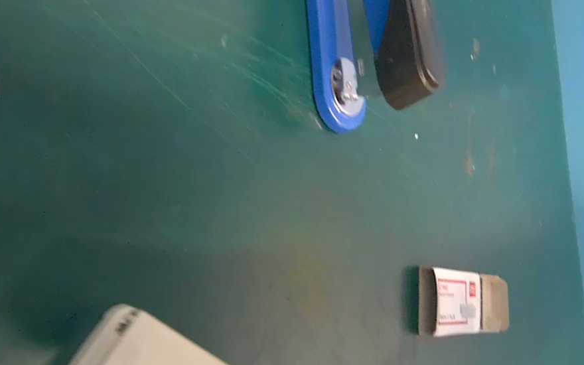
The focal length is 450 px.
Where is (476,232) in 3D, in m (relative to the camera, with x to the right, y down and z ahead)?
(0.146, 0.037, 0.352)

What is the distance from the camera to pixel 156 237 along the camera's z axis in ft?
0.52

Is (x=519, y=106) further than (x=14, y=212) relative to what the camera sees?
Yes

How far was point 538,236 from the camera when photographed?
46.3 cm

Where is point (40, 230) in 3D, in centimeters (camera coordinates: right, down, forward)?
(-7.4, 1.3, 13.4)

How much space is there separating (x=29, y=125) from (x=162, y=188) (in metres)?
0.05

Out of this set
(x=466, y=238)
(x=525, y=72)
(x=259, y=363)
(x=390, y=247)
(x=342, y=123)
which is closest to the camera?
(x=259, y=363)

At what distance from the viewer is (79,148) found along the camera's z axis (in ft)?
0.47

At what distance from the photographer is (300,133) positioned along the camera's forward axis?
21.7 centimetres

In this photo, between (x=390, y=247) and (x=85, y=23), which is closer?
(x=85, y=23)

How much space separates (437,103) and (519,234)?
18.0 cm

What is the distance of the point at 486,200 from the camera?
0.37 m

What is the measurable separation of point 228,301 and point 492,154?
0.981 ft

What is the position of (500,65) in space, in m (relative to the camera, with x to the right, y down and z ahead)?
(0.201, -0.105, 0.421)

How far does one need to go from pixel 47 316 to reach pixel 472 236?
0.993 feet

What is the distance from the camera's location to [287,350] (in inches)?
7.92

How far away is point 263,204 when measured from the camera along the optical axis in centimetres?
19.6

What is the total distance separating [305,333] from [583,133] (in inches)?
22.03

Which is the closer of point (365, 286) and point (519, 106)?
point (365, 286)

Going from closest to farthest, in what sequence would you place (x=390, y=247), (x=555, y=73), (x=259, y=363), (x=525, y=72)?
1. (x=259, y=363)
2. (x=390, y=247)
3. (x=525, y=72)
4. (x=555, y=73)

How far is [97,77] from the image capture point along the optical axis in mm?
148

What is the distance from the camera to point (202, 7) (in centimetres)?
17.9

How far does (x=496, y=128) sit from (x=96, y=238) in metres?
0.36
